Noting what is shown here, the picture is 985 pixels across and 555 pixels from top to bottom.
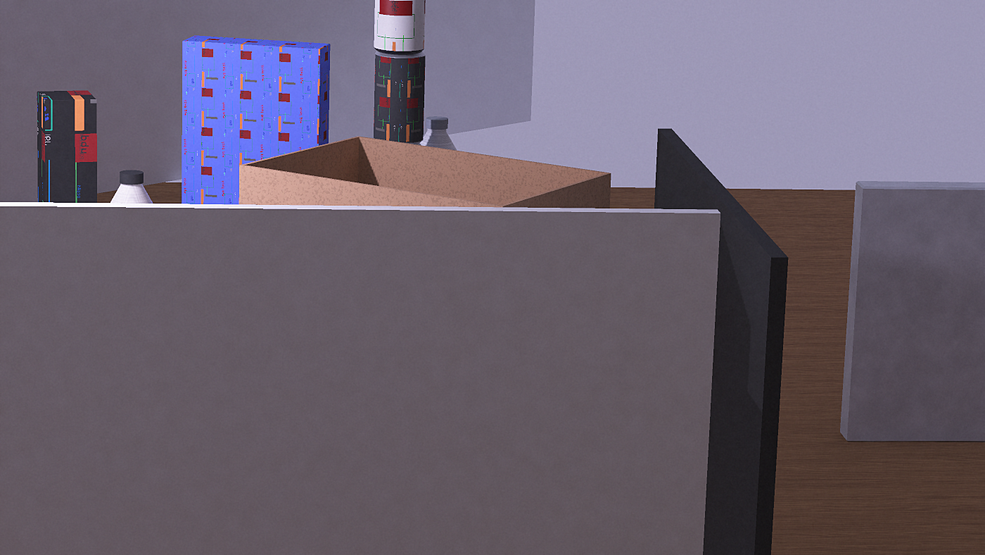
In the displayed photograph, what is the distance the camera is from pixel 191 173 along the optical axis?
11.933 feet

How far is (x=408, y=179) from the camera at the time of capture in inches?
138.81

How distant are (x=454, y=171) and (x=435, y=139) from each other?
20.7 centimetres

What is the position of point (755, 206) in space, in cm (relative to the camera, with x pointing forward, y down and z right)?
(795.4, -20.9, 77.3)

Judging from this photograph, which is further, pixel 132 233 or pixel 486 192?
pixel 486 192

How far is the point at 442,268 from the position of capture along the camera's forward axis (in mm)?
2978

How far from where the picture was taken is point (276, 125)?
11.808 feet

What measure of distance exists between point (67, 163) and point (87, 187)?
4.2 centimetres

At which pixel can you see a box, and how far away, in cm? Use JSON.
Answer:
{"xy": [67, 146], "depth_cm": 350.5}

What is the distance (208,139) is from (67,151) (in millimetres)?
206

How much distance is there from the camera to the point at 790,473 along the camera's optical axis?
540.3 centimetres

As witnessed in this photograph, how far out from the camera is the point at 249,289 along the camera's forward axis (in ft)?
9.717

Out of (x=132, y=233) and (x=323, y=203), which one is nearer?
(x=132, y=233)

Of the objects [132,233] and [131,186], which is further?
[131,186]

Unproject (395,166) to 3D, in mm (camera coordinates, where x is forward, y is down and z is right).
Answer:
(3532, -144, -126)

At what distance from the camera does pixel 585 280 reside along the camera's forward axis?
2.997m

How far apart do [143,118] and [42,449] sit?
16.411 feet

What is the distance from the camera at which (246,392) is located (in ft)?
9.806
